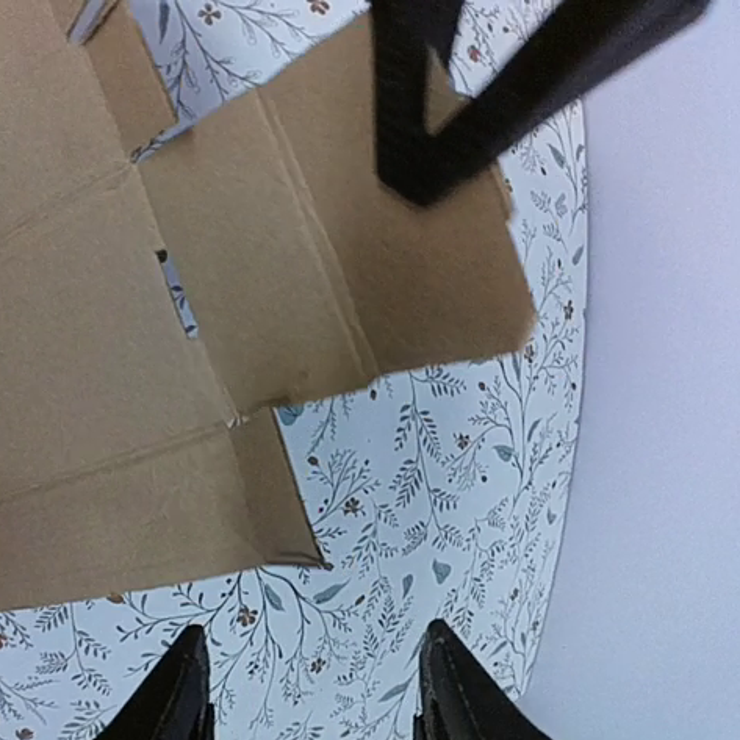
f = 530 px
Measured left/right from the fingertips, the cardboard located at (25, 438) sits 10.6 centimetres left.
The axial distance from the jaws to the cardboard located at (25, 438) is 9.1 centimetres.
